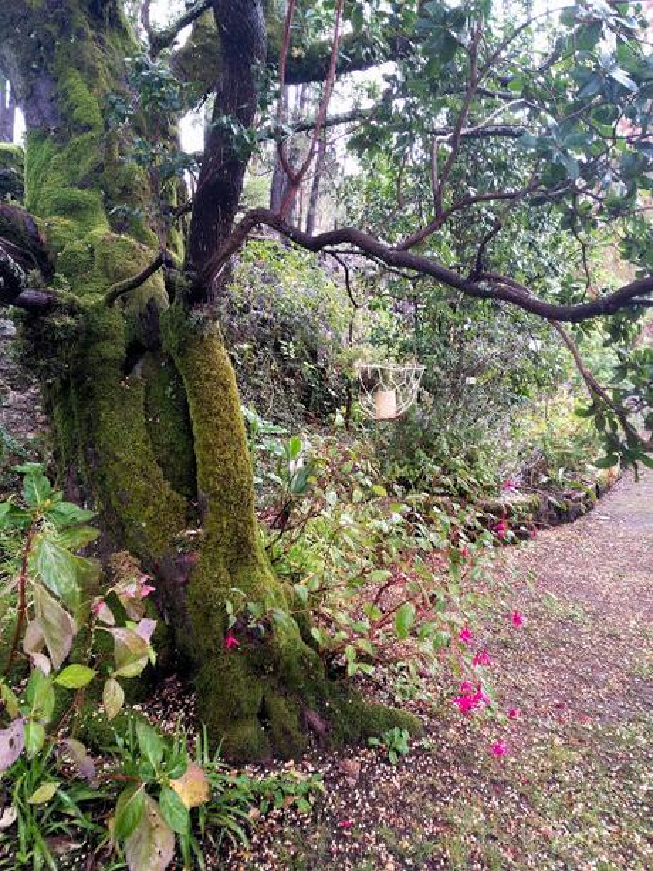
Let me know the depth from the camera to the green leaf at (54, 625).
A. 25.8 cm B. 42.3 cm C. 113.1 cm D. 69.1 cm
C
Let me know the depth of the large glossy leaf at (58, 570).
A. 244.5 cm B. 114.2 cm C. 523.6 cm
B
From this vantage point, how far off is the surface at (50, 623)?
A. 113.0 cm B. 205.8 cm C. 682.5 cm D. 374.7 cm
A
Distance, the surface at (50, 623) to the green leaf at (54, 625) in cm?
1.0 cm
